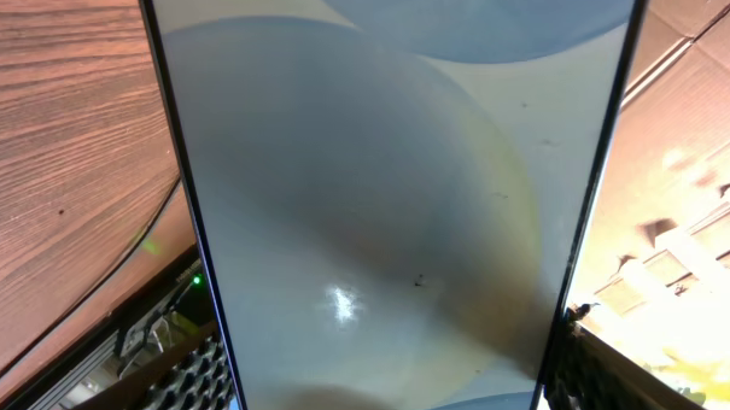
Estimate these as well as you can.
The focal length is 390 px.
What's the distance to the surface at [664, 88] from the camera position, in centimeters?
Roughly 70.4 centimeters from the viewpoint.

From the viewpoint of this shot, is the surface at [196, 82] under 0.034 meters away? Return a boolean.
False

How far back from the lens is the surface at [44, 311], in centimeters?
30.3 centimeters, roughly.

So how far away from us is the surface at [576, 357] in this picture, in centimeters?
That's 8.0 centimeters.

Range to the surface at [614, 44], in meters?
The surface at [614, 44] sits about 0.061 meters away.

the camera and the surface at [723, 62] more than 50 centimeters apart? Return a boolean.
True

